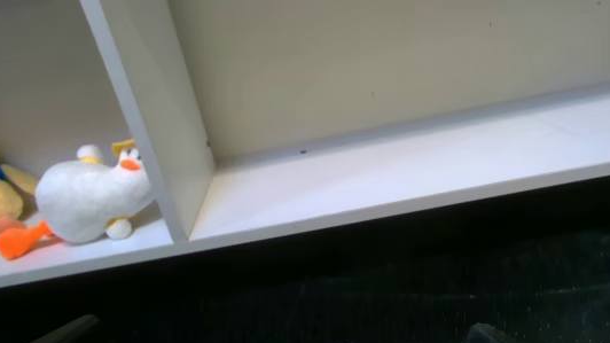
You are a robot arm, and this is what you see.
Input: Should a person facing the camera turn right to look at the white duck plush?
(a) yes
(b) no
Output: (a) yes
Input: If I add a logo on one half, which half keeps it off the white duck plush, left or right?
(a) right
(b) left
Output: (a) right
